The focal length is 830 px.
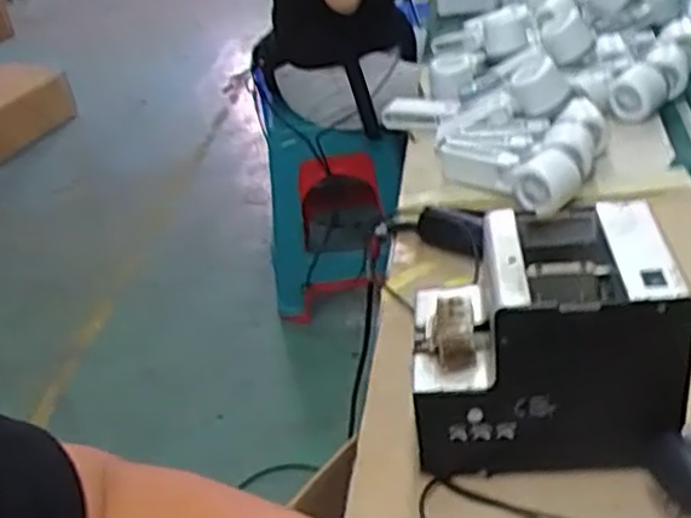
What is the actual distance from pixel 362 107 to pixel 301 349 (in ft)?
2.273

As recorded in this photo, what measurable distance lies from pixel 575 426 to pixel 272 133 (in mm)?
1605

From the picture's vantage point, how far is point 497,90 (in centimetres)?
103.3

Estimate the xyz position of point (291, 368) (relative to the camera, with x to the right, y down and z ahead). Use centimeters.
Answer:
(-14.2, 28.5, 217.0)

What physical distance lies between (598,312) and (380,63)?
1.437 m

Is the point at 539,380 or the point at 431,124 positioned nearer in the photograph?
the point at 539,380

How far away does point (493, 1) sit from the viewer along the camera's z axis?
150.1cm

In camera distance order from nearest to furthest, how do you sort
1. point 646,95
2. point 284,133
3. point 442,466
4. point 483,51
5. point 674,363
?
point 674,363 < point 442,466 < point 646,95 < point 483,51 < point 284,133

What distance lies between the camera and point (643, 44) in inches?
46.88

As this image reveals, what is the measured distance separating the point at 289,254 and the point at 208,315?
34.8cm

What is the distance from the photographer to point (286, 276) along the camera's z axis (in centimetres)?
213.9

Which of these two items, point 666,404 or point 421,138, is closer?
point 666,404

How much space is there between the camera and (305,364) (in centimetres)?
216.1

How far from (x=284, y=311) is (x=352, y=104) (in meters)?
0.606

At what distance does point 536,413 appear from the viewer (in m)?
0.556

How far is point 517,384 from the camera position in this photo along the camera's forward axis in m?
0.546

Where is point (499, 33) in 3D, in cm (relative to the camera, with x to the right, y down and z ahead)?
(22.6, -33.1, 121.0)

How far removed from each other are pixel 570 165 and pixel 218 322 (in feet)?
4.949

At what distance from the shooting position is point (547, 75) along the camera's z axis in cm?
98.4

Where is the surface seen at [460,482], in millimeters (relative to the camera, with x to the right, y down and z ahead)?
(83, 161, 594)

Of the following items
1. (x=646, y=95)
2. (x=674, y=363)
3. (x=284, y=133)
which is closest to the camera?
(x=674, y=363)

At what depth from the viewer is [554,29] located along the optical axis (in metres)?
1.122
